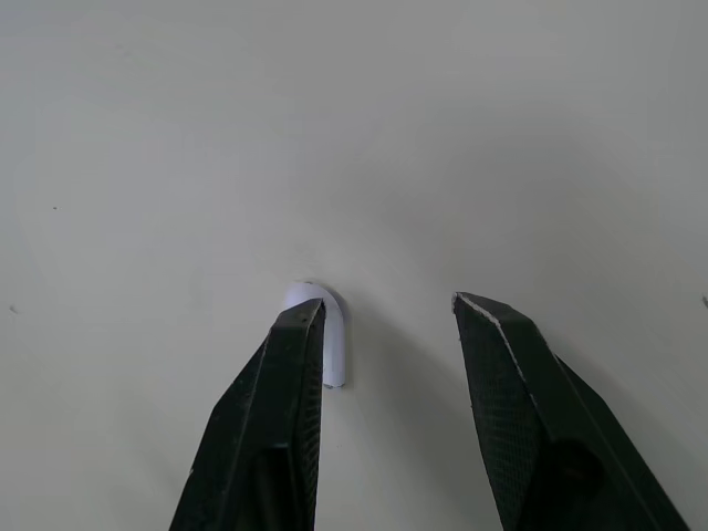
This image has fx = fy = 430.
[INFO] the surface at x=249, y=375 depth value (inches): 2.7
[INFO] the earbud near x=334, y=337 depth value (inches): 4.5
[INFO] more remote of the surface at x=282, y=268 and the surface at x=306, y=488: surface at x=282, y=268
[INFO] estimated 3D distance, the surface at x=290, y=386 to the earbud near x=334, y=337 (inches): 1.9
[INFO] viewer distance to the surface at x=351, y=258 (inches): 4.5
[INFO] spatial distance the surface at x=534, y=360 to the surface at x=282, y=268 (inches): 2.9
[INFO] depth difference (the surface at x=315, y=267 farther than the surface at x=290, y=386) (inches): 2.0
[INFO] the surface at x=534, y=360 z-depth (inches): 2.6
